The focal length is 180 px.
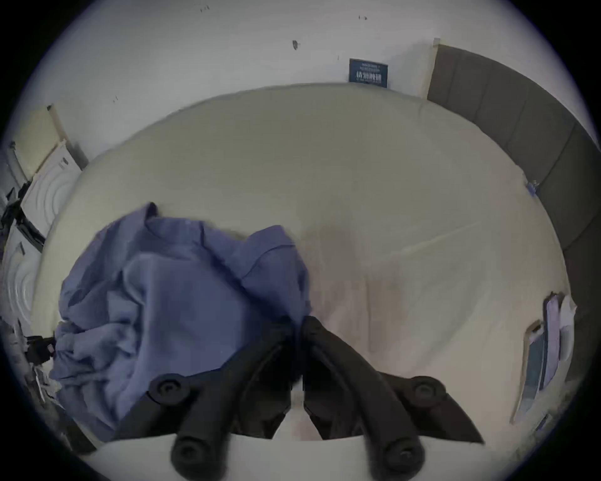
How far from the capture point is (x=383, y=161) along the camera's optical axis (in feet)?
0.667

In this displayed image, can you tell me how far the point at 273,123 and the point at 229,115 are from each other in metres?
0.180

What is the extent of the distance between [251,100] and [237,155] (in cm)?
38.2

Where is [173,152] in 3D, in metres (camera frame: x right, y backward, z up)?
(-0.270, -0.284, 0.186)

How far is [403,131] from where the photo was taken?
25.2 cm

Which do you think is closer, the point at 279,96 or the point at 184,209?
the point at 184,209

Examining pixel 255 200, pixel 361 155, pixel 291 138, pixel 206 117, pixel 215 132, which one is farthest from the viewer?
pixel 206 117

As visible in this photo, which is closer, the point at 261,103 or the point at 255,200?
the point at 255,200

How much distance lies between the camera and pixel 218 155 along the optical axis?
244mm

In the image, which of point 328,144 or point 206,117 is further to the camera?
point 206,117

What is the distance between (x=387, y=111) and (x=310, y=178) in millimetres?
329

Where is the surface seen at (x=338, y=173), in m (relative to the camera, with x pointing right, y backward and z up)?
(0.044, -0.195, 0.078)

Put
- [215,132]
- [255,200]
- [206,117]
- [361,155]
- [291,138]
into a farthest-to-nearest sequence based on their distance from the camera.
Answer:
[206,117] > [215,132] > [291,138] > [361,155] > [255,200]

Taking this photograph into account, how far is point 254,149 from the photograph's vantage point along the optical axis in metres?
0.241

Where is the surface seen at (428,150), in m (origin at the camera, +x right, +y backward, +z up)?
(0.210, -0.217, 0.149)

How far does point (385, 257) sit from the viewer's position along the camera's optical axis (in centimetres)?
14.6

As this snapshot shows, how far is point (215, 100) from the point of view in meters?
0.539

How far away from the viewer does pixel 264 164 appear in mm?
215

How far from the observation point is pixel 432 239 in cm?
15.0

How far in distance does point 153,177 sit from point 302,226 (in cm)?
30.8

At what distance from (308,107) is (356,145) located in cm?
20.8

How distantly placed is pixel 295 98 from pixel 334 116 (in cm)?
19.3

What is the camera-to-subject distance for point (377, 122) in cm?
27.4
